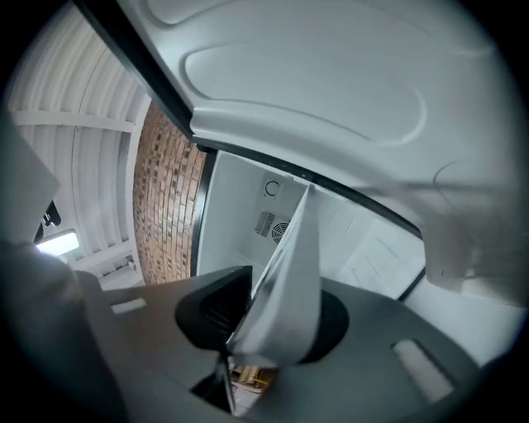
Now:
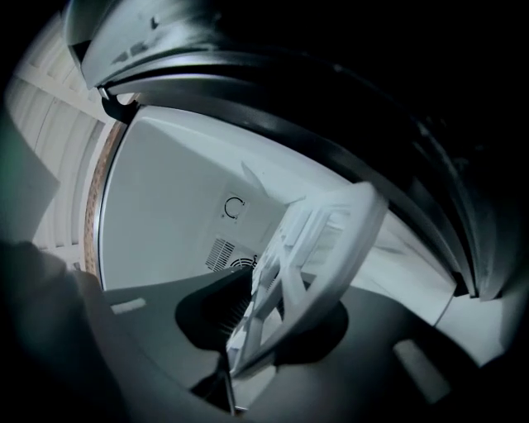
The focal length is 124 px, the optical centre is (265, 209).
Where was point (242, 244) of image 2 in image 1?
[280, 213]
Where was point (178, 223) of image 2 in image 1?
[232, 204]
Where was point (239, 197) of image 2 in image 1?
[275, 181]
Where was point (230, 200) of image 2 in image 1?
[269, 183]
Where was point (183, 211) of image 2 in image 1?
[235, 195]
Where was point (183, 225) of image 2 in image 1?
[236, 205]
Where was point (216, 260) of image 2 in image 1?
[262, 227]
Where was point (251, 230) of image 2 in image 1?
[286, 203]
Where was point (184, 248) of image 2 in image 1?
[238, 221]
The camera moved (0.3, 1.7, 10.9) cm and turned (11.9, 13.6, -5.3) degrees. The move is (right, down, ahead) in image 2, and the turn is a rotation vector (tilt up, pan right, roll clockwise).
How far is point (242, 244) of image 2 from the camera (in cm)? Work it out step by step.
Match in image 1: (280, 213)
Lens distortion: small
With the camera's turn undone = (280, 213) rotated by (-11.9, -13.6, 5.3) degrees = (249, 239)
Shift in x = 249 - 242 = 7 px, too small to triangulate
Depth ≈ 27.0 cm
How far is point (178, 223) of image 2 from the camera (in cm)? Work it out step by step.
Match in image 1: (232, 204)
Lens distortion: too large to triangulate
Depth ≈ 27.7 cm
